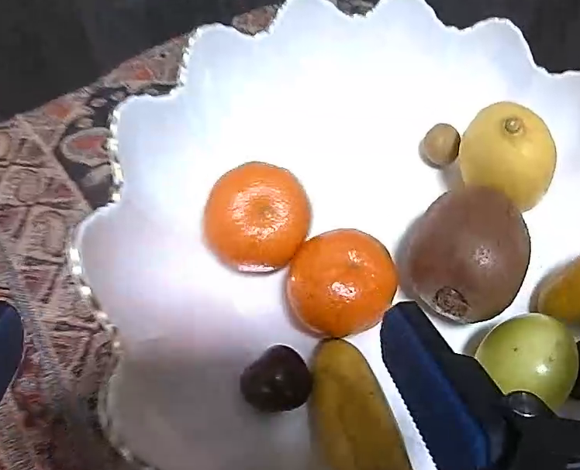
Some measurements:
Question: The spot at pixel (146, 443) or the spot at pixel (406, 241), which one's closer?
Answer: spot at pixel (146, 443)

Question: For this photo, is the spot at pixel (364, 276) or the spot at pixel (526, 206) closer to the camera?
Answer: spot at pixel (364, 276)

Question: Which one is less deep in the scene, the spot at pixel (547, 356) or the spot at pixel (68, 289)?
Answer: spot at pixel (547, 356)

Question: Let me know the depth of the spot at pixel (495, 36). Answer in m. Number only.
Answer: 0.243

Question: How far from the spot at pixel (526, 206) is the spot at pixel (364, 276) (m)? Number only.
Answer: 0.101

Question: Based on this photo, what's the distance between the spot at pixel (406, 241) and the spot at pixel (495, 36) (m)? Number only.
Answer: 0.132

